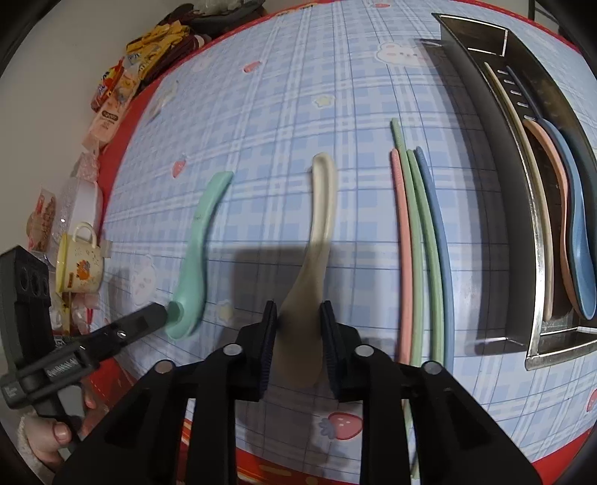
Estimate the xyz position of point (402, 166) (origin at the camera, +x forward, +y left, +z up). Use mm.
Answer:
(129, -67, 52)

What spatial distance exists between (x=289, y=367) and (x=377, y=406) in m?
0.082

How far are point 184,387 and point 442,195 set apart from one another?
0.162 metres

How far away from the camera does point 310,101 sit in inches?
6.79

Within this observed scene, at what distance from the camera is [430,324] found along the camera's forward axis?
0.354 ft

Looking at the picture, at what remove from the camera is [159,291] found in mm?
202

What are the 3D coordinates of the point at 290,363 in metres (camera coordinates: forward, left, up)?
(0.123, 0.004, -0.067)

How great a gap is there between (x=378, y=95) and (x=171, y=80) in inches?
18.19

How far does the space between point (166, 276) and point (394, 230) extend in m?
0.204

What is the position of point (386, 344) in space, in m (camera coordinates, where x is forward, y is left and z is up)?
(0.117, -0.051, -0.055)

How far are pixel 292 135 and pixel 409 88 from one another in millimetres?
108

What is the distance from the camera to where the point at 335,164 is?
151 mm

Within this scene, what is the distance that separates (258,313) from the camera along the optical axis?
0.501ft

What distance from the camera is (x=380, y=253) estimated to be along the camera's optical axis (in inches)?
5.08

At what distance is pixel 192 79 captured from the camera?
289mm

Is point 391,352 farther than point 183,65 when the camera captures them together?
No

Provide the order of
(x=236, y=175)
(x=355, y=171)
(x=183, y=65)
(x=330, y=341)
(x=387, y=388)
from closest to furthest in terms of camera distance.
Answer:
(x=387, y=388) < (x=330, y=341) < (x=355, y=171) < (x=236, y=175) < (x=183, y=65)

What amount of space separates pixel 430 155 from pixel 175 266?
0.231 m

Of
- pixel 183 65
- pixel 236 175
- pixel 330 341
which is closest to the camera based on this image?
pixel 330 341

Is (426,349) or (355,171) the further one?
(355,171)

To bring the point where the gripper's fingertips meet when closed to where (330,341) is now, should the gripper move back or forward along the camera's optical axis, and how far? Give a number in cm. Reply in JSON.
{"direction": "back", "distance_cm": 4.3}

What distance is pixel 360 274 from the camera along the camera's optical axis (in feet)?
0.430

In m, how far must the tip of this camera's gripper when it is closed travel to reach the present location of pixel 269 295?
0.030

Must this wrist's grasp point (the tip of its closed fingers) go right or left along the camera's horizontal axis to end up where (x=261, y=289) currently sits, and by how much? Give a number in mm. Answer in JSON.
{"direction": "left", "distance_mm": 26}

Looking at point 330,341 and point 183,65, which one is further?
point 183,65

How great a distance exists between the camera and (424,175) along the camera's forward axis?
0.398ft

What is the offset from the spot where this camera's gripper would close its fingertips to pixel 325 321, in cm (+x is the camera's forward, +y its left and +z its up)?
(-2.6, -1.2, 0.2)
